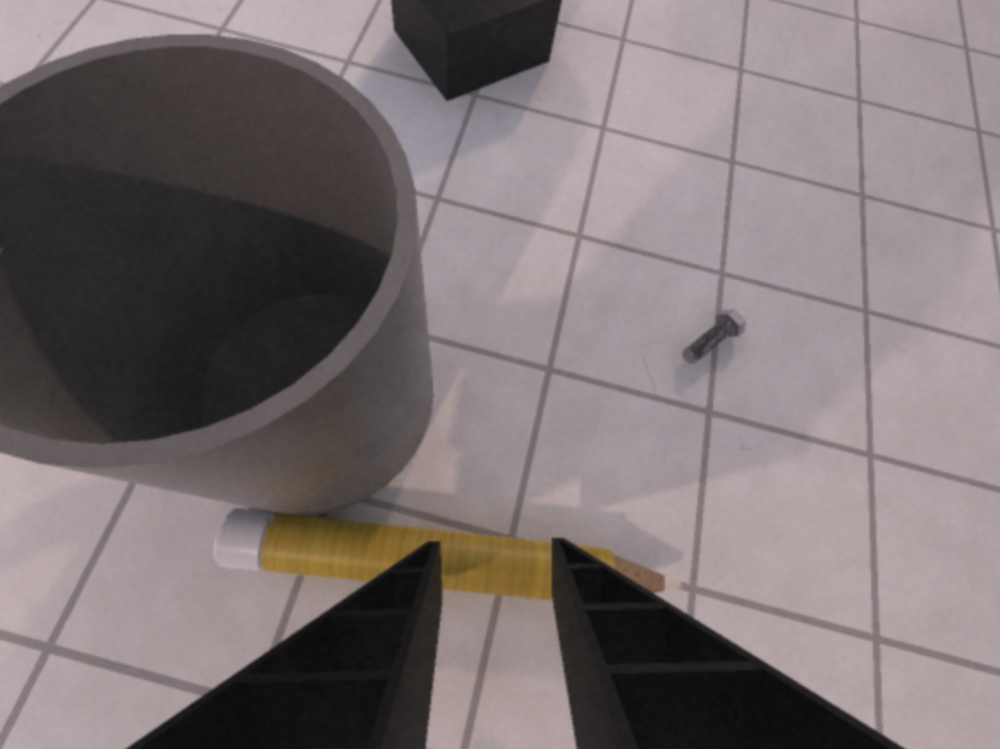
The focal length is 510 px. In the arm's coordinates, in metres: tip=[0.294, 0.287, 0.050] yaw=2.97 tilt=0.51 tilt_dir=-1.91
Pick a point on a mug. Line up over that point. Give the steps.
Mug: at (167, 275)
Where the gripper would land: (493, 567)
Gap right in the image ≈ -0.083 m
Gap up in the image ≈ 0.072 m
Image right, in the arm's axes = (cos(yaw), sin(yaw)) = (cos(2.97), sin(2.97)) = (-0.985, 0.171)
Image up, in the arm's axes = (-sin(yaw), cos(yaw)) = (-0.171, -0.985)
Move = gap right × image right + gap up × image up = -0.083 × (-0.985, 0.171) + 0.072 × (-0.171, -0.985) = (0.069, -0.085) m
New position = tip + move = (0.294, 0.287) + (0.069, -0.085) = (0.363, 0.202) m
Length of the move = √(0.069² + (-0.085)²) = 0.109 m
Lined up already (within 0.02 m)? 0.109 ≥ 0.02, so no
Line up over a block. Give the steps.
Block: at (473, 9)
Where the gripper would land: (493, 567)
Gap right in the image ≈ -0.003 m
Gap up in the image ≈ 0.196 m
Image right, in the arm's axes = (cos(yaw), sin(yaw)) = (cos(2.97), sin(2.97)) = (-0.985, 0.171)
Image up, in the arm's axes = (-sin(yaw), cos(yaw)) = (-0.171, -0.985)
Move = gap right × image right + gap up × image up = -0.003 × (-0.985, 0.171) + 0.196 × (-0.171, -0.985) = (-0.031, -0.194) m
New position = tip + move = (0.294, 0.287) + (-0.031, -0.194) = (0.263, 0.093) m
Length of the move = √((-0.031)² + (-0.194)²) = 0.196 m
Lined up already (within 0.02 m)? 0.196 ≥ 0.02, so no
